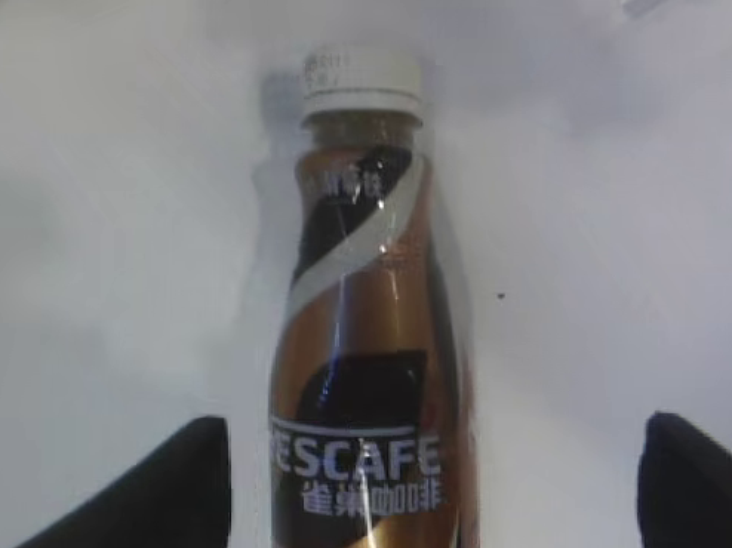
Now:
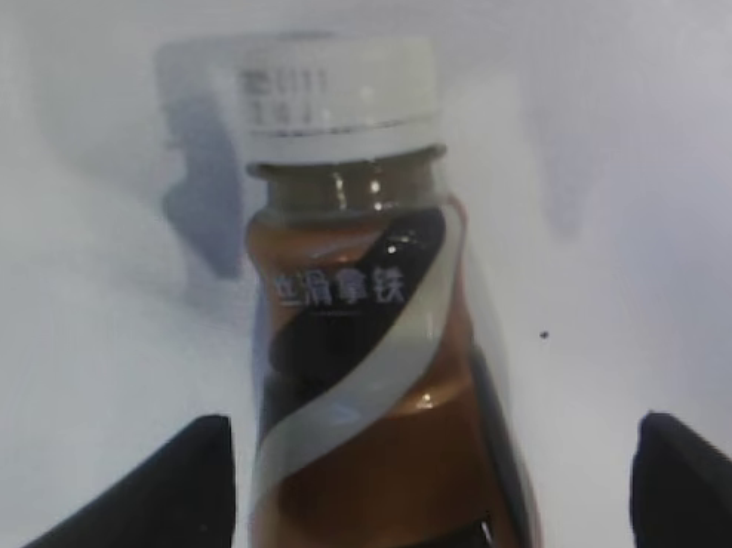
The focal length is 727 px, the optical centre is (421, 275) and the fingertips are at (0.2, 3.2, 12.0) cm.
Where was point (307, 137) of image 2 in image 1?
[334, 93]
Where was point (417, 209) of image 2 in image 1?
[397, 147]
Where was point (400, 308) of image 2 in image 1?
[378, 203]
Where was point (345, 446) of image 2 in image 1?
[335, 287]
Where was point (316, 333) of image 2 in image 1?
[327, 216]
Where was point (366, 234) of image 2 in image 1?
[364, 150]
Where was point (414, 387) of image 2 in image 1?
[382, 255]
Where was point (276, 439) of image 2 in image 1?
[298, 288]
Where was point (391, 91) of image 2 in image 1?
[386, 73]
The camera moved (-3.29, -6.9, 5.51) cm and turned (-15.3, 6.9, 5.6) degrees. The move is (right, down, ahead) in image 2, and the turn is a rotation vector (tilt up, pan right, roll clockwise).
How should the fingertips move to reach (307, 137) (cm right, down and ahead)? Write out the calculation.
In image 1: (334, 93)
Lens distortion: small
Corrected for the turn = (334, 93) rotated by (15.3, -6.9, -5.6) degrees = (197, -126)
Disparity in y = -126 − 137 = -263 px
Pixels from centre = -126 − 275 = -401 px
Depth = (focal length × move down − pixels from centre × move ahead) ÷ disparity = (727 × (-6.9) − (-401) × 5.51) ÷ (-263) = (-5016.3 − (-2209.51)) ÷ (-263) = -2806.79 ÷ (-263) = 10.7 cm
Right of the camera = (x − centre x) × depth ÷ focal length = (307 − 421) × 10.7 ÷ 727 = -1.7 cm
Down from the camera = (y − centre y) × depth ÷ focal length = (137 − 275) × 10.7 ÷ 727 = -2.0 cm
Offset = (right, down, depth) − fingertips = (-1.7, -2.0, 10.7) − (0.2, 3.2, 12.0) = (-1.9, -5.2, -1.3) cm
If I closed now, would that point be between the fingertips? no
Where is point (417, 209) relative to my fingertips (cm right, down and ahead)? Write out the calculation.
In image 1: (397, 147)
Lens distortion: small
Corrected for the turn = (397, 147) rotated by (15.3, -6.9, -5.6) degrees = (278, -64)
Disparity in y = -64 − 209 = -273 px
Pixels from centre = -64 − 275 = -339 px
Depth = (focal length × move down − pixels from centre × move ahead) ÷ disparity = (727 × (-6.9) − (-339) × 5.51) ÷ (-273) = (-5016.3 − (-1867.89)) ÷ (-273) = -3148.41 ÷ (-273) = 11.5 cm
Right of the camera = (x − centre x) × depth ÷ focal length = (417 − 421) × 11.5 ÷ 727 = -0.1 cm
Down from the camera = (y − centre y) × depth ÷ focal length = (209 − 275) × 11.5 ÷ 727 = -1.0 cm
Offset = (right, down, depth) − fingertips = (-0.1, -1.0, 11.5) − (0.2, 3.2, 12.0) = (-0.3, -4.2, -0.5) cm
If I closed now, would that point be between the fingertips? no
